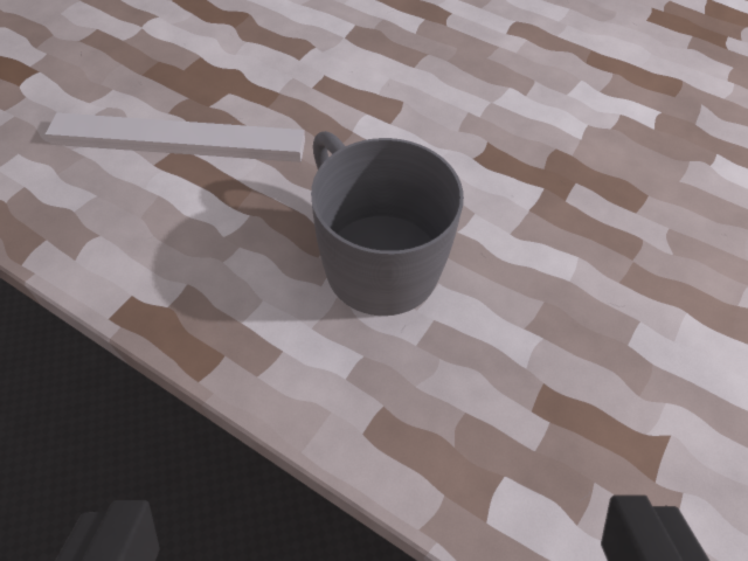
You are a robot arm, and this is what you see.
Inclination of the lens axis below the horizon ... 57 deg
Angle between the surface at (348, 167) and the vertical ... 1 deg
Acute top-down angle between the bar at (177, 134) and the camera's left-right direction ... 4 deg
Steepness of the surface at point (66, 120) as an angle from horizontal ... 0 deg
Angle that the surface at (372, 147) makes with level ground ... 89 deg
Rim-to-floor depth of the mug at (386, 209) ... 3in
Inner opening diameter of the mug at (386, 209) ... 3in
